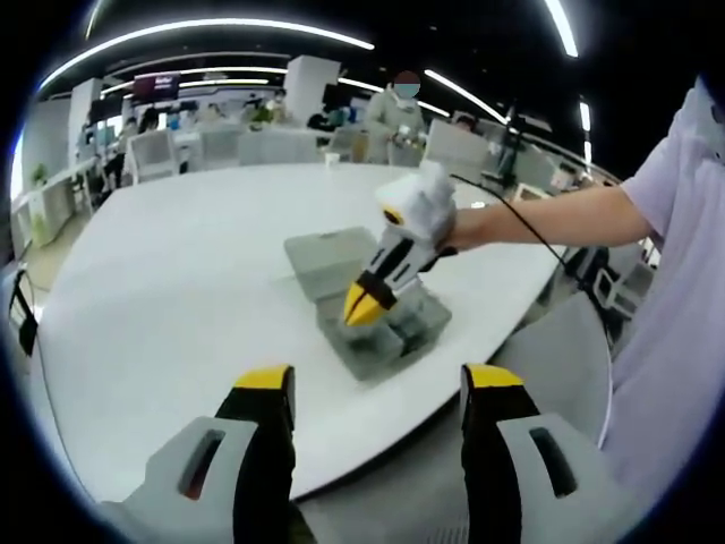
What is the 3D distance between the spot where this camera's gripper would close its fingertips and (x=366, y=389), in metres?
0.173

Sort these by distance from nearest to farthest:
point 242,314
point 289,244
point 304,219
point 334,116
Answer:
point 242,314, point 289,244, point 304,219, point 334,116

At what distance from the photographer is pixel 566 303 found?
295 mm

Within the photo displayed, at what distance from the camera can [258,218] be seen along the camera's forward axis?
22.47 inches

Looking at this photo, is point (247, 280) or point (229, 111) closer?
point (247, 280)

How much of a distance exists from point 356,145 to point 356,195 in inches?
102.08

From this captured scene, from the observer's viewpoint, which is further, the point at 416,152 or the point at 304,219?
the point at 416,152

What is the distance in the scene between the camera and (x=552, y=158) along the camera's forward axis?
3.940 metres

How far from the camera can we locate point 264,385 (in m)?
0.082

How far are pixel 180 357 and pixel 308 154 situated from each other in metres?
1.224

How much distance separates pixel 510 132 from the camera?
5.931ft

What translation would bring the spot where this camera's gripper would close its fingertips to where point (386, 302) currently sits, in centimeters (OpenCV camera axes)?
(1.9, -0.8, 14.1)

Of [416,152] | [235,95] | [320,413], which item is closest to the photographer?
[320,413]

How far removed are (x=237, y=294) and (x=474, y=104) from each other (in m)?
5.950

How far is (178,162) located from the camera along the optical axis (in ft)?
4.681

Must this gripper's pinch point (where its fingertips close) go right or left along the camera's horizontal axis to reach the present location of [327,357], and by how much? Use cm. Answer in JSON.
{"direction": "left", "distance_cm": 5.5}

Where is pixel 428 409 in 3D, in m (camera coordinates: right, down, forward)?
(0.069, 0.179, 0.251)

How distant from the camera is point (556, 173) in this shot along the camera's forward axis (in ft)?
13.031

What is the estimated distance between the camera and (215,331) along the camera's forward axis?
10.85 inches

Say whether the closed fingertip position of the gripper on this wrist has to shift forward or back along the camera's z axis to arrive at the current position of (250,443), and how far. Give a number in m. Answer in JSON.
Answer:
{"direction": "back", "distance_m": 0.076}

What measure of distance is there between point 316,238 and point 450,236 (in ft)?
0.740

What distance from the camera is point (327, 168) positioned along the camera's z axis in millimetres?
1173

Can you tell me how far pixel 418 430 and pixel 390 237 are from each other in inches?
9.52

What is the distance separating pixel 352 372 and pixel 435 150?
126.0 centimetres

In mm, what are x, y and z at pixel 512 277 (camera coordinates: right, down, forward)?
(382, 36, 577)

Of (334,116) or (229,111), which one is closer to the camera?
(334,116)

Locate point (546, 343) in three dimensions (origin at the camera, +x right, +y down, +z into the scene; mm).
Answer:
(263, 121, 279)
